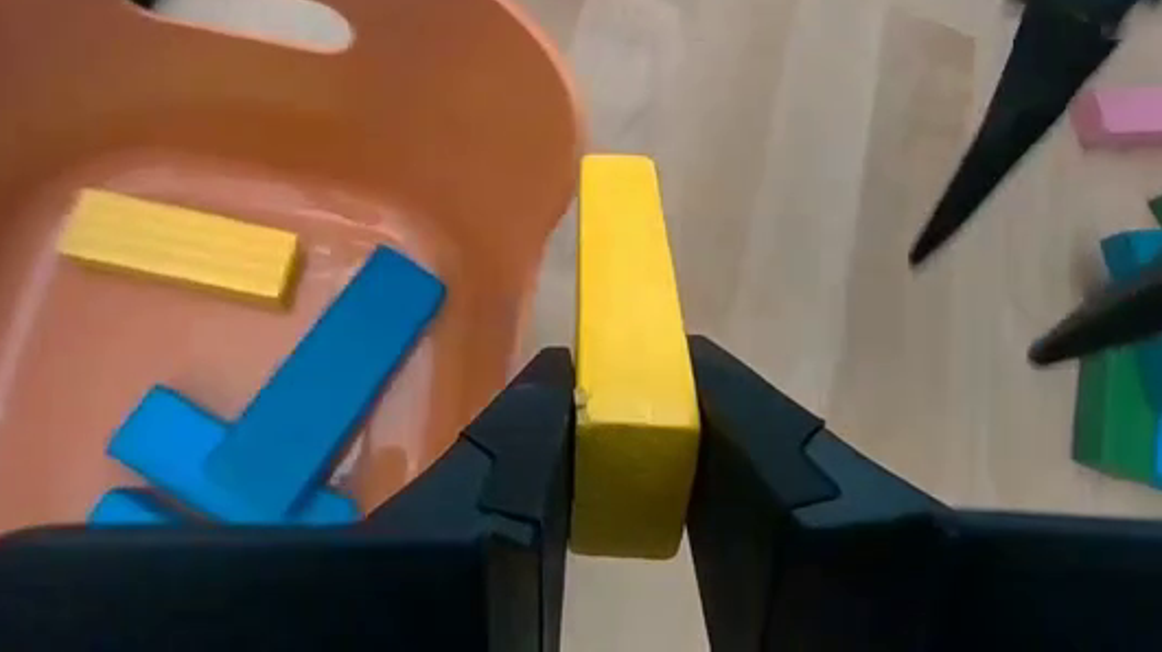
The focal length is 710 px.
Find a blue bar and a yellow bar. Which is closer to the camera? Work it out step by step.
Blue bar: at (270, 462), depth ~ 20.5 cm
Yellow bar: at (635, 392), depth ~ 8.6 cm
Compare the depths: 8.6 < 20.5
Closer to the camera: yellow bar
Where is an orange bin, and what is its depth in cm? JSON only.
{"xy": [31, 92], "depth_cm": 20.6}
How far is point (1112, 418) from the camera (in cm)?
28.1
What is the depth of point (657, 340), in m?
0.094
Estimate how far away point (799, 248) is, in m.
0.294
